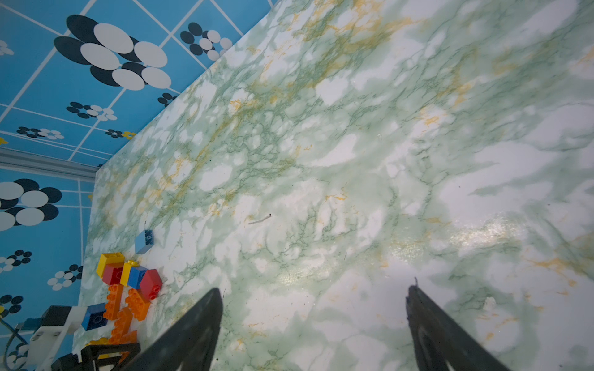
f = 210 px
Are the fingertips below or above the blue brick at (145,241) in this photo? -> below
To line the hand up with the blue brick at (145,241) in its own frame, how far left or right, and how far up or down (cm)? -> left by 31.5 cm; down by 18.1 cm
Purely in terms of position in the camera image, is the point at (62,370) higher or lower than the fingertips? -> lower
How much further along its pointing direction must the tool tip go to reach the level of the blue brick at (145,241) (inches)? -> 9.4 in
